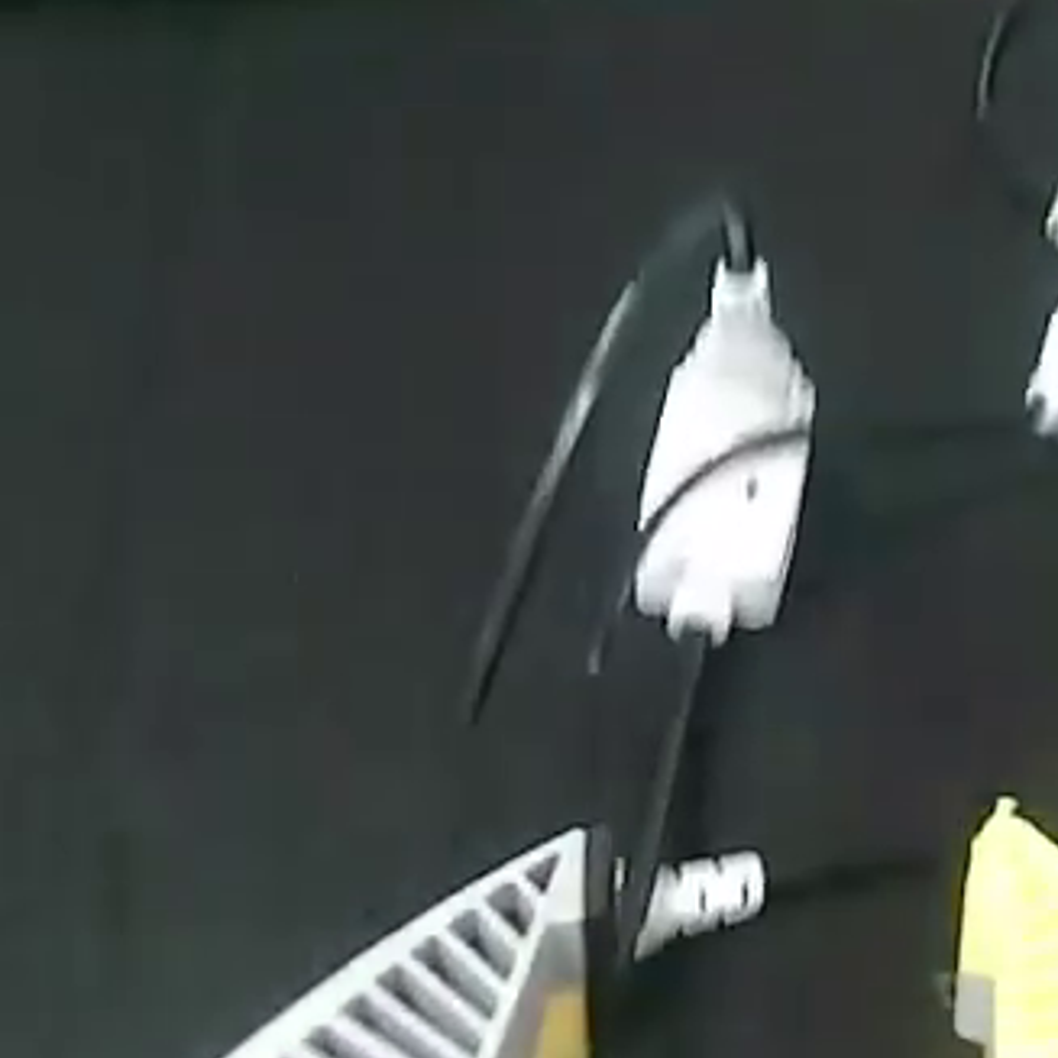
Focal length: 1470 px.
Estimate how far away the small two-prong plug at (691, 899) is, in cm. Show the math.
Physical size: about 2.2 cm
Opposite edges: (644, 917), (765, 872)
Size in the image = sqrt((765 - 644)^2 + (917 - 872)^2) = 129 px
Depth = focal length * physical size / size in the image = 1470 * 2.2 / 129 = 25.1 cm
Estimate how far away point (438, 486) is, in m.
0.299
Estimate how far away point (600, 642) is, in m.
0.277
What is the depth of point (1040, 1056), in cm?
9.9
